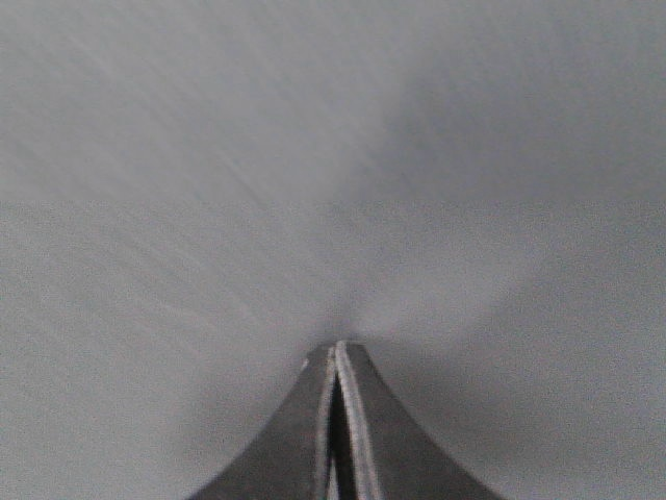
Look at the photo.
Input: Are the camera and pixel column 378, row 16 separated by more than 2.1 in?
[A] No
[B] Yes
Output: B
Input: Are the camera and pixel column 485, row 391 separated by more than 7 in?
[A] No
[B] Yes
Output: A
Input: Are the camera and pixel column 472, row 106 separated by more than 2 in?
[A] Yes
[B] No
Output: A
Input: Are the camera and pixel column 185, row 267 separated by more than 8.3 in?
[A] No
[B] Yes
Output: A
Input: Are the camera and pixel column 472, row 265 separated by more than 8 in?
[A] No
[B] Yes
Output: A
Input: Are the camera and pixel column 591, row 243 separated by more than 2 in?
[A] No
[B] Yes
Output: B
